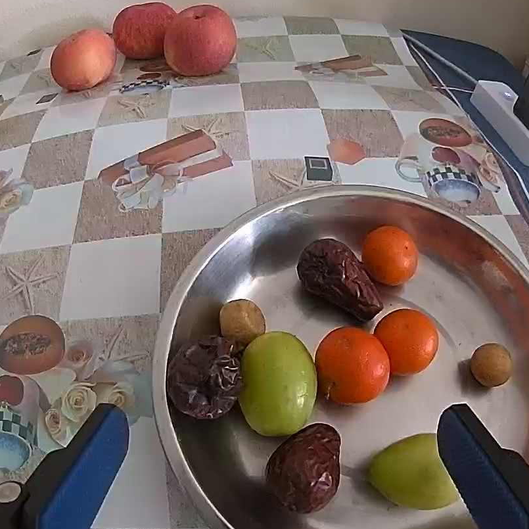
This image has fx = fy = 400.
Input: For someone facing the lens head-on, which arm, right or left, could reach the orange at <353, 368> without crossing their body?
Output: left
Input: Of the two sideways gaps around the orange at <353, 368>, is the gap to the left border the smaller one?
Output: no
